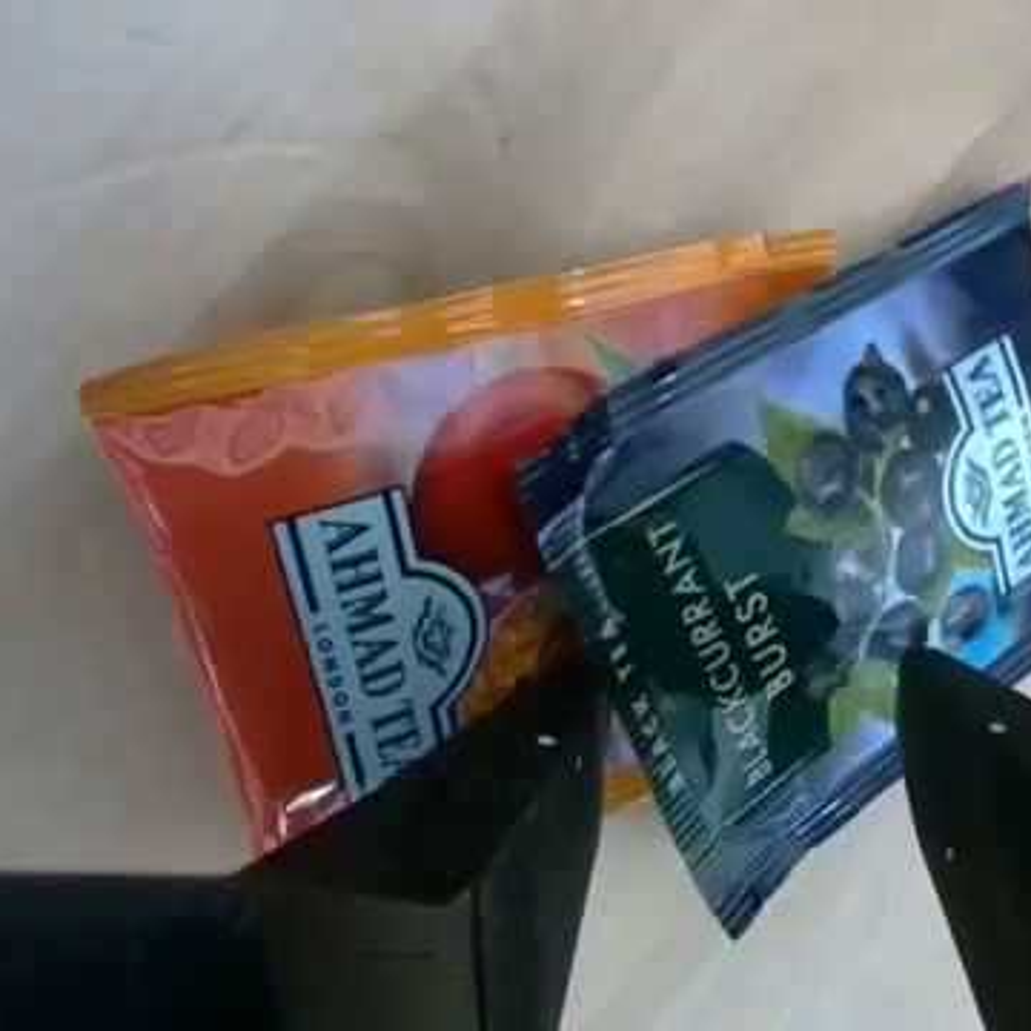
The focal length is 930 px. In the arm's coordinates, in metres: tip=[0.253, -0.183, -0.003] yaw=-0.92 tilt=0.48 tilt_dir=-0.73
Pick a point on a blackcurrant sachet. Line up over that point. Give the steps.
Blackcurrant sachet: at (817, 559)
Spot straight below the gripper: (723, 686)
Gap right in the image ≈ 0.007 m
Gap up in the image ≈ 0.016 m
Image right, in the arm's axes = (cos(yaw), sin(yaw)) = (cos(-0.92), sin(-0.92)) = (0.606, -0.796)
Image up, in the arm's axes = (-sin(yaw), cos(yaw)) = (0.796, 0.606)
Move = gap right · image right + gap up · image up = 0.007 · (0.606, -0.796) + 0.016 · (0.796, 0.606) = (0.017, 0.004) m
Target = tip + move = (0.253, -0.183) + (0.017, 0.004) = (0.270, -0.179) m
Length of the move = √(0.017² + 0.004²) = 0.017 m
Lined up already (within 0.02 m)? 0.017 < 0.02, so yes
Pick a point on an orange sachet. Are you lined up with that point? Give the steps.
Orange sachet: at (333, 545)
Spot straight below the gripper: (723, 686)
Gap right in the image ≈ -0.044 m
Gap up in the image ≈ 0.023 m
Image right, in the arm's axes = (cos(yaw), sin(yaw)) = (cos(-0.92), sin(-0.92)) = (0.606, -0.796)
Image up, in the arm's axes = (-sin(yaw), cos(yaw)) = (0.796, 0.606)
Move = gap right · image right + gap up · image up = -0.044 · (0.606, -0.796) + 0.023 · (0.796, 0.606) = (-0.008, 0.049) m
Target = tip + move = (0.253, -0.183) + (-0.008, 0.049) = (0.245, -0.134) m
Length of the move = √((-0.008)² + 0.049²) = 0.050 m
Lined up (within 0.02 m)? 0.050 ≥ 0.02, so no
